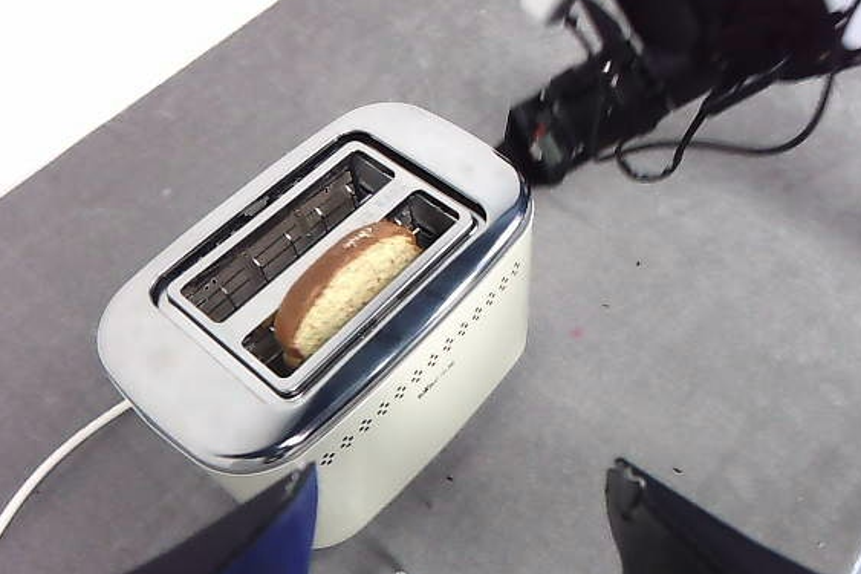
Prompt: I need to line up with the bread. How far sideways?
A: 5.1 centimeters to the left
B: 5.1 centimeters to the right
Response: A

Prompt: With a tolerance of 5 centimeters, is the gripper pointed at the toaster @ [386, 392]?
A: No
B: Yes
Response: A

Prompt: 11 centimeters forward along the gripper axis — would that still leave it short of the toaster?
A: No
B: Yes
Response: B

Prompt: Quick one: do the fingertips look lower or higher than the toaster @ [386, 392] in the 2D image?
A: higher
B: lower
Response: B

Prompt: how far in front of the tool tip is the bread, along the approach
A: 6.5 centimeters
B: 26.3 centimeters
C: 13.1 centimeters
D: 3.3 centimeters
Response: B

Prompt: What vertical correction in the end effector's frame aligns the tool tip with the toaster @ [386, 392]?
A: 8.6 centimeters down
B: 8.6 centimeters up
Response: A

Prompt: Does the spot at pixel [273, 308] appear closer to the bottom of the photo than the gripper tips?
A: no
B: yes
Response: A

